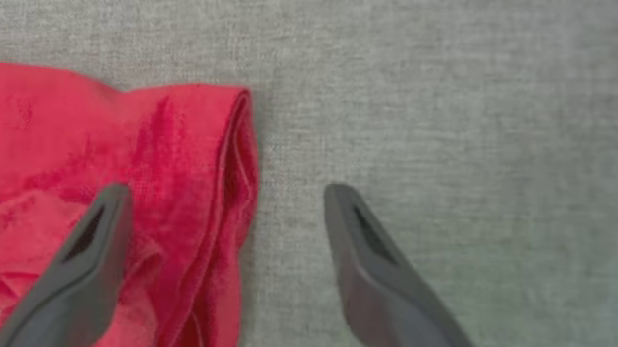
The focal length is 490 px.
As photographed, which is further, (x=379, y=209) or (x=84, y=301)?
(x=379, y=209)

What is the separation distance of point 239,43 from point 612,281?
0.348ft

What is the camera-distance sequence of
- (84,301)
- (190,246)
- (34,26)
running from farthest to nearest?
(34,26) > (190,246) > (84,301)

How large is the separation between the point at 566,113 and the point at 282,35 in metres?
0.07

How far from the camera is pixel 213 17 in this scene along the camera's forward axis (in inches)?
5.30

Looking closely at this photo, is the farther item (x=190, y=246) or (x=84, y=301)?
(x=190, y=246)

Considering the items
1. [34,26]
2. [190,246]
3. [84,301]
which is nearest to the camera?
[84,301]

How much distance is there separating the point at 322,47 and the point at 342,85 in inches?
0.46

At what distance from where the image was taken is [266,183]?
0.422 ft

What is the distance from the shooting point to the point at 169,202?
12.2 cm

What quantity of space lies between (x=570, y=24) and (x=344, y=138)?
59mm

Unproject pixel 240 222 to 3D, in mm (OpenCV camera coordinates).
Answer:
(-18, 13, 126)

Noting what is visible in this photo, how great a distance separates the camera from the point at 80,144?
0.13 m

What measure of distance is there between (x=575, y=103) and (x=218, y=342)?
0.10m

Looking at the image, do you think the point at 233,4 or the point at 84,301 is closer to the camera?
the point at 84,301

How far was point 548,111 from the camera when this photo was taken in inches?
4.86

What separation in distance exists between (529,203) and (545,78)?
0.03 m

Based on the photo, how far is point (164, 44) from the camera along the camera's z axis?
0.14 m

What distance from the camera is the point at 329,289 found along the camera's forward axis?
0.411ft

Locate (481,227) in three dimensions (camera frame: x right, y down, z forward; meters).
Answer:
(0.040, 0.013, 0.123)

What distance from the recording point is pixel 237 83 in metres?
0.13

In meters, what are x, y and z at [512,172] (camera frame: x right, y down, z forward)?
(0.047, 0.000, 0.123)

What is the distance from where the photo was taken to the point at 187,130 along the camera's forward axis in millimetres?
122
